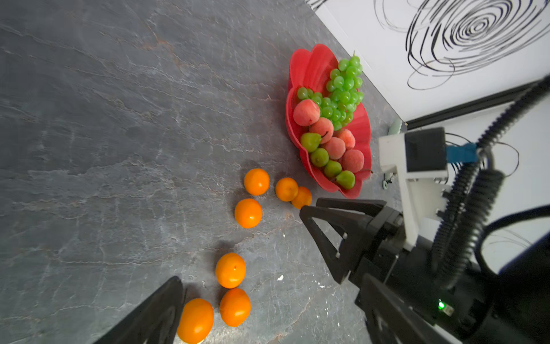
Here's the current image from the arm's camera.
### To get my fingers lined up with the fruit bowl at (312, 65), which way and how far do I move sideways? In centimetres, please.
right by 7.3 cm

### Would moving the gripper 20 cm in its pointing direction leave it still before the fruit bowl?
yep

### Looking through the wrist camera, do I go up or down to face the fruit bowl head-on?
up

